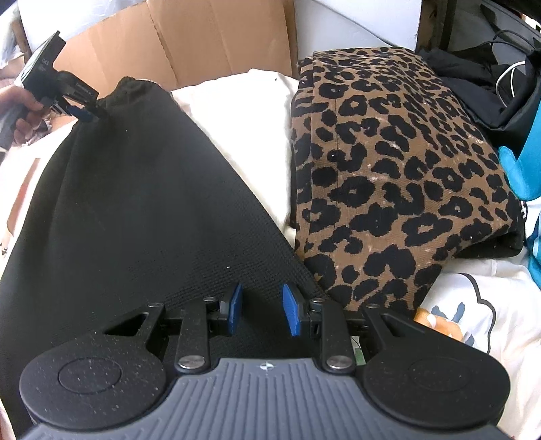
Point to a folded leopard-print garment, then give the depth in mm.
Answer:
[389,162], 154 mm

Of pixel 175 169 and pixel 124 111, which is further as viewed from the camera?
pixel 124 111

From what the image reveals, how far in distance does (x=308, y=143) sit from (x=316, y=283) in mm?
97

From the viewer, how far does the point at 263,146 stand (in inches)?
9.98

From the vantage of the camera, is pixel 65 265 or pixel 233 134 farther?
pixel 233 134

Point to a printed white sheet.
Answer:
[473,322]

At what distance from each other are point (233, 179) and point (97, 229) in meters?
0.140

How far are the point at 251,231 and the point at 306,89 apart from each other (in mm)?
129

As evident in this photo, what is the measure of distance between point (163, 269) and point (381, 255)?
15.3 centimetres

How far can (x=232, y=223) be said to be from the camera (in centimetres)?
19.2

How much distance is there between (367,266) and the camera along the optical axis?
152 millimetres

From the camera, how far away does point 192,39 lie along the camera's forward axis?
327 millimetres

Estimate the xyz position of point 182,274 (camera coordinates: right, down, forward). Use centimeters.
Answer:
(-5.9, 3.3, 16.8)

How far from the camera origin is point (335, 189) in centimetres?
16.9

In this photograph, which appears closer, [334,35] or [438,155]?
[438,155]

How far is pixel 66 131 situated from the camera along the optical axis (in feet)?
1.275

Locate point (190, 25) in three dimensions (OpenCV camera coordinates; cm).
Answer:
(-12.5, -33.1, 30.3)

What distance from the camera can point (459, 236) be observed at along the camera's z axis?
0.128 metres

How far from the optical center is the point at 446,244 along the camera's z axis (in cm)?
12.9
